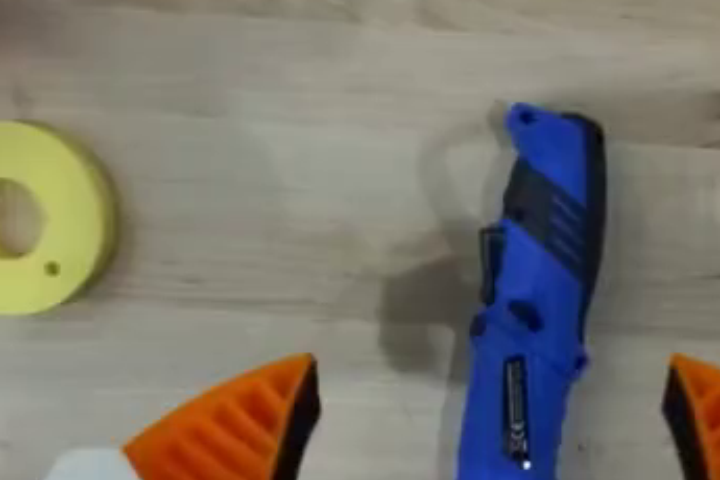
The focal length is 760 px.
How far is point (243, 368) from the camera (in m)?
0.38
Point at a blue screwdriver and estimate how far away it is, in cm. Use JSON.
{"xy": [529, 345], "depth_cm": 33.4}
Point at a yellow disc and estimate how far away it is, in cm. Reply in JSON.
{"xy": [9, 213], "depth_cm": 36.1}
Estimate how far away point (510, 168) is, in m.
0.36
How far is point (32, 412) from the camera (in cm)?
38.0
